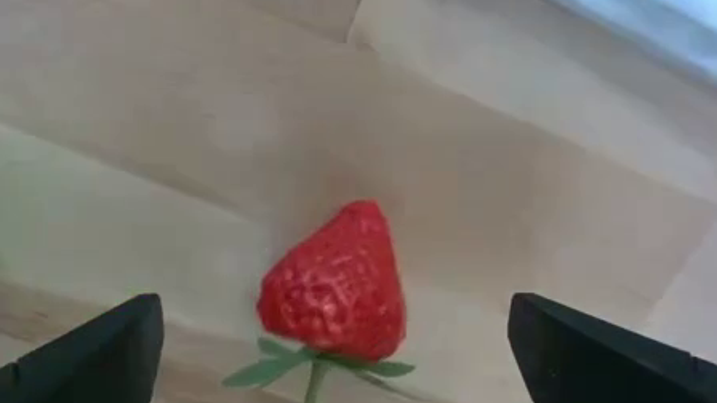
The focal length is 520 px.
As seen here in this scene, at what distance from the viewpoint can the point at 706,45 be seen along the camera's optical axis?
11.3 cm

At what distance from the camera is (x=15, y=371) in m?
0.063

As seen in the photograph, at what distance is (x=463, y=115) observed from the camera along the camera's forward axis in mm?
120

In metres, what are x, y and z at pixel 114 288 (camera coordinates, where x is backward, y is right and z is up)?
(-0.124, -0.061, -0.022)

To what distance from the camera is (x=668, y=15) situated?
0.109m

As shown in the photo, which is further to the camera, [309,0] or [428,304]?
[428,304]

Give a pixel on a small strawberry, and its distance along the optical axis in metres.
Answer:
[335,283], 0.100 metres

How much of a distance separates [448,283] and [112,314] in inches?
3.10

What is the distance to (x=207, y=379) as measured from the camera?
133 mm

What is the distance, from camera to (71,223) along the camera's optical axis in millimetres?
118

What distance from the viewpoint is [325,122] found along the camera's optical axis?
0.118 metres

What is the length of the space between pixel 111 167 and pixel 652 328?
0.139 meters

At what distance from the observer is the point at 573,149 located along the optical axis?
0.124 metres

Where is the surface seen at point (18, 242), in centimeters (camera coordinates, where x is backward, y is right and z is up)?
(-11.8, -8.3, -1.0)

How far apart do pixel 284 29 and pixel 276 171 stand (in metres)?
0.031
